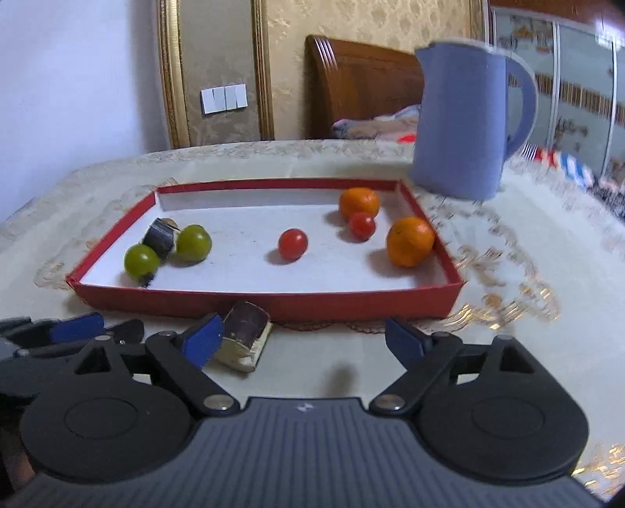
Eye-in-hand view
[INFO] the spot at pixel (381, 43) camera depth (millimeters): 1293
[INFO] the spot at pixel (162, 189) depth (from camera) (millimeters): 344
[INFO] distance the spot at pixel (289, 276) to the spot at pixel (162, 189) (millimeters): 223
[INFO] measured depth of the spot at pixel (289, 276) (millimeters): 245
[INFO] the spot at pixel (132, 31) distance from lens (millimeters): 654
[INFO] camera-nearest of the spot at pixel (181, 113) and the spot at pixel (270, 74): spot at pixel (181, 113)
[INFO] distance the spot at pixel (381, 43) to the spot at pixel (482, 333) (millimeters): 1666
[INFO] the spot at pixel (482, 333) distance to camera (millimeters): 181
